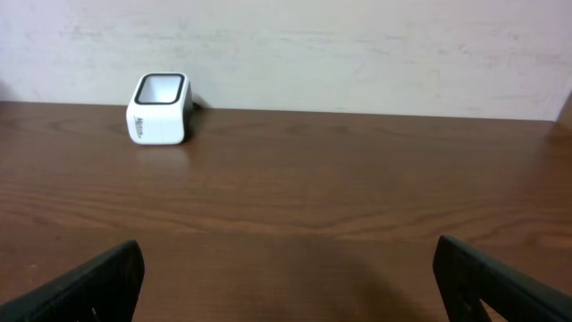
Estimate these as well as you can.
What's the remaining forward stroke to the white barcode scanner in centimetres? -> about 37.0 cm
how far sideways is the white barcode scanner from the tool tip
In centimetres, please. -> 19.5 cm left
